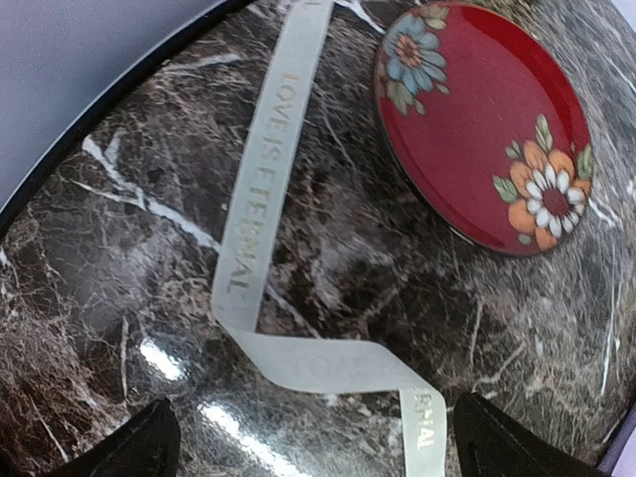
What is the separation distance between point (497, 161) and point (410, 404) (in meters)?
0.14

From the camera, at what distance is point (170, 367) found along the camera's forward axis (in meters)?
0.15

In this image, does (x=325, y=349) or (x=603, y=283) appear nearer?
(x=325, y=349)

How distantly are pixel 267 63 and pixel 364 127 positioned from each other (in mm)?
62

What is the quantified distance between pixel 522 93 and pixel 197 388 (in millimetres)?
251

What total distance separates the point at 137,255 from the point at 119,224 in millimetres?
19

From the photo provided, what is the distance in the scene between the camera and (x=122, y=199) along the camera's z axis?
151mm

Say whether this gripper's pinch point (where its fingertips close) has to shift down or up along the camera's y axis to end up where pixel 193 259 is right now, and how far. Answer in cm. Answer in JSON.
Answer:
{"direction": "up", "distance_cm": 4.5}

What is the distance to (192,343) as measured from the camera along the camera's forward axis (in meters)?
0.15

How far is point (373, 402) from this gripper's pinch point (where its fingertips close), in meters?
0.08

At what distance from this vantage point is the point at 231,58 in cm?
16.2

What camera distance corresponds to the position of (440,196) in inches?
6.04

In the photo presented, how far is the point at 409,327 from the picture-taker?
0.16 metres

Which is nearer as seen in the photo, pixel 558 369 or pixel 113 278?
pixel 113 278

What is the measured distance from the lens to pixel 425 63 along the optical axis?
0.542ft

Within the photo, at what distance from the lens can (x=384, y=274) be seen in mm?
162

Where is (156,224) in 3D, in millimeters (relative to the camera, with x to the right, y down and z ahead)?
(-73, -7, 152)

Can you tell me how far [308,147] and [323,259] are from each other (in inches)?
2.16

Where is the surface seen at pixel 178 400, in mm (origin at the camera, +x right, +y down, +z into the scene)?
(-64, 79, 146)

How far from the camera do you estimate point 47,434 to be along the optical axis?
0.439 ft

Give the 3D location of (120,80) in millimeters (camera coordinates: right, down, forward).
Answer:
(-103, -87, 153)

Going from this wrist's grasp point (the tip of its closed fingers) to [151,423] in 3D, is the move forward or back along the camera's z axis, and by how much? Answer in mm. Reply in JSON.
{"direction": "back", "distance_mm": 17}

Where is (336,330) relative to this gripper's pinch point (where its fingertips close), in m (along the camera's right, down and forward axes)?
(0.010, -0.011, 0.065)

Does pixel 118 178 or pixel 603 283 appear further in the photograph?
pixel 603 283

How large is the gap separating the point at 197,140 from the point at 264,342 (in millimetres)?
103
